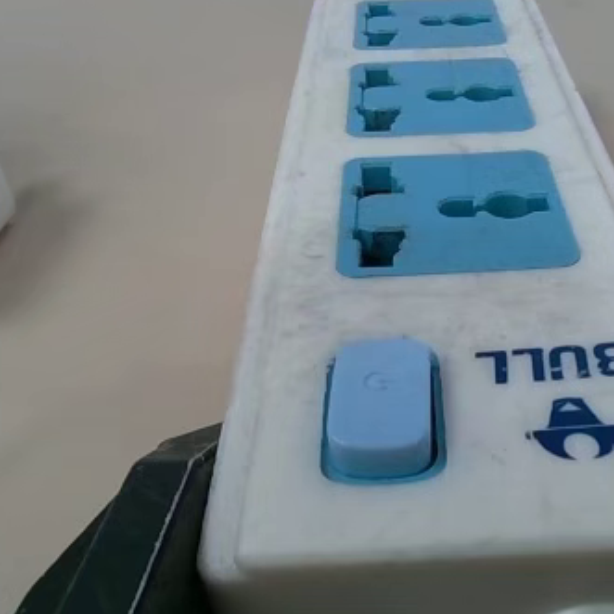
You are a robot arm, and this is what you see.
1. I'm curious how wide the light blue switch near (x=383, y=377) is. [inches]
Roughly 0.4 inches.
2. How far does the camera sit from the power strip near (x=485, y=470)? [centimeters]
Roughly 7.1 centimeters.
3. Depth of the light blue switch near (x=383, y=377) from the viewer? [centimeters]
Roughly 7.6 centimeters.
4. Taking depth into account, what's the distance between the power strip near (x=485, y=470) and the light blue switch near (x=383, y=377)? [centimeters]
Roughly 1.4 centimeters.
